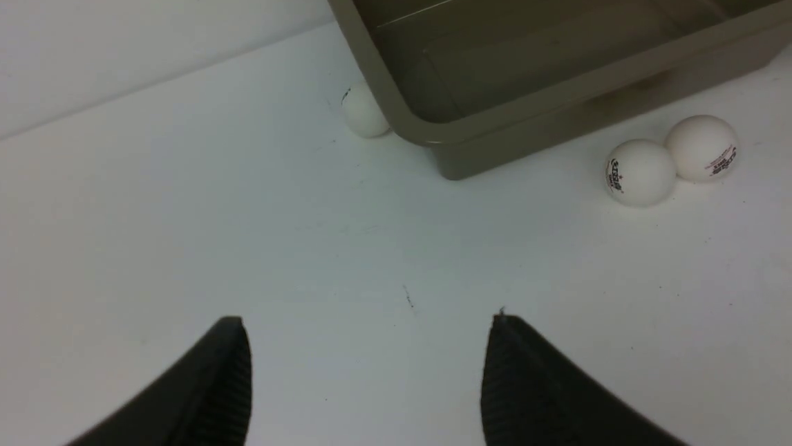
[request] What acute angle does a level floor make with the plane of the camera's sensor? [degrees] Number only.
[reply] 32
